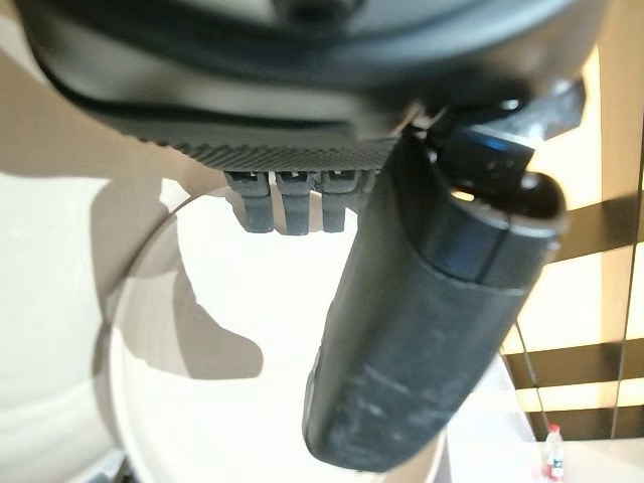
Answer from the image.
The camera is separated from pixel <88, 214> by 12 centimeters.
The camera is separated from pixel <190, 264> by 15 centimeters.
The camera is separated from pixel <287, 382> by 18 centimeters.
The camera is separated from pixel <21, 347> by 10 centimeters.
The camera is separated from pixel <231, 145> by 7 centimeters.
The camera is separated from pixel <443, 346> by 6 centimeters.
